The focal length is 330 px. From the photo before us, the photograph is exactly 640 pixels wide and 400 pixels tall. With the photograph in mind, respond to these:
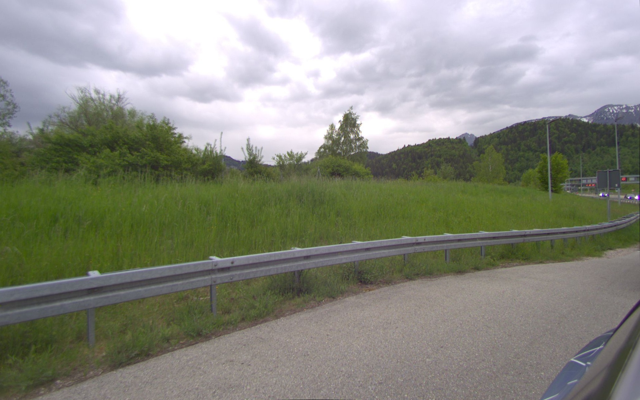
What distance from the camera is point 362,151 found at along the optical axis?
148 feet

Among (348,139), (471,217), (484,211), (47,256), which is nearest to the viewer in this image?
(47,256)

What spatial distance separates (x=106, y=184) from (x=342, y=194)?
7.35m

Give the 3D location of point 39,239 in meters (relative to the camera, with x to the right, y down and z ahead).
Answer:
(-4.44, 0.67, 5.31)

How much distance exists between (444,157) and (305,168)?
27451mm

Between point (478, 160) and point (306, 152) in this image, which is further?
point (478, 160)

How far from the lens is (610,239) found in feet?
37.3

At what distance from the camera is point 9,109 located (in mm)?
12630

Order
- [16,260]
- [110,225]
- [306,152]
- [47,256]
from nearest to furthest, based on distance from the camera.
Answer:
[16,260]
[47,256]
[110,225]
[306,152]

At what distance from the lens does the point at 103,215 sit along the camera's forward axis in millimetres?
6529

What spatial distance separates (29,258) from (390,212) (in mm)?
8940

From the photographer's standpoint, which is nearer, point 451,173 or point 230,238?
point 230,238

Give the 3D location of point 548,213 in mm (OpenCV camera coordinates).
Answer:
(10907, 760, 15536)

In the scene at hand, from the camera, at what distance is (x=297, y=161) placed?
63.0ft

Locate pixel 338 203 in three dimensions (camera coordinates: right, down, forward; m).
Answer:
(0.72, 0.22, 10.45)

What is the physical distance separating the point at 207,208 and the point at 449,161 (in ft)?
126

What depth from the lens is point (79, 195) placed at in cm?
671

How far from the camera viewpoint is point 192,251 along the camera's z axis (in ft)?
20.8

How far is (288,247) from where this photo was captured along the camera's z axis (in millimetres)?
7572

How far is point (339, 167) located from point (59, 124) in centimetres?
1587

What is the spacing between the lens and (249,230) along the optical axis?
771cm

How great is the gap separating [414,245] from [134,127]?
11144mm

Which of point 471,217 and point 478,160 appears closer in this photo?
point 471,217
